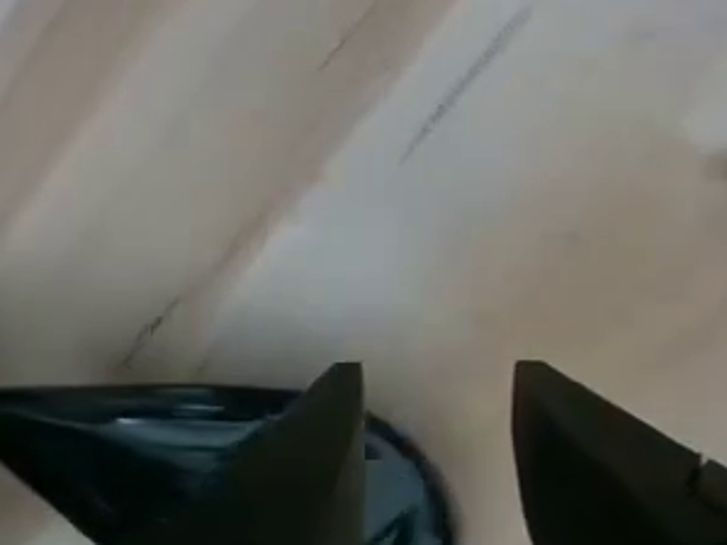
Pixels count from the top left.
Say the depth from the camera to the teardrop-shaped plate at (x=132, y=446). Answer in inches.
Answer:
6.1 in.
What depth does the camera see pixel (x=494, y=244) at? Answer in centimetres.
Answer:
15.6 cm.
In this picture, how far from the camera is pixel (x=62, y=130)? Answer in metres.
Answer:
0.167 m.
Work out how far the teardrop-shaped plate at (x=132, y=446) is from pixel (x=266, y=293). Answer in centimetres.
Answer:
4.0 cm.
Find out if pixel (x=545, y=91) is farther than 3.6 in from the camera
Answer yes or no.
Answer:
Yes.
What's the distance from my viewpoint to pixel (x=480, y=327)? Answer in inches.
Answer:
6.2 in.
